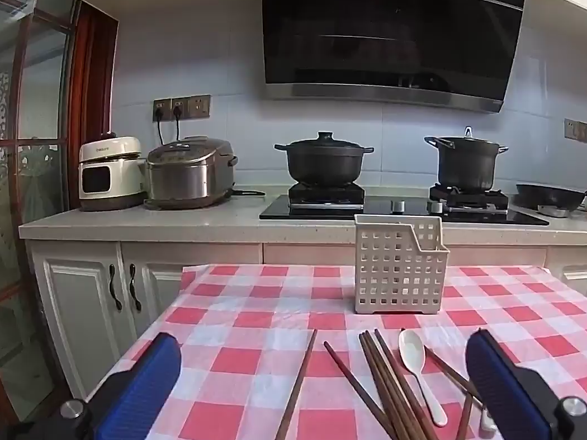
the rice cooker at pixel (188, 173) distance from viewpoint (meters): 0.94
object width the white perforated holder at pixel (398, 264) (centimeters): 15
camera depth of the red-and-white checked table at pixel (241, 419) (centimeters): 30
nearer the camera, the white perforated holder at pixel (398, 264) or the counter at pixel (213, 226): white perforated holder
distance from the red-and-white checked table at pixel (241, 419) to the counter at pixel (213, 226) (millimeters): 527
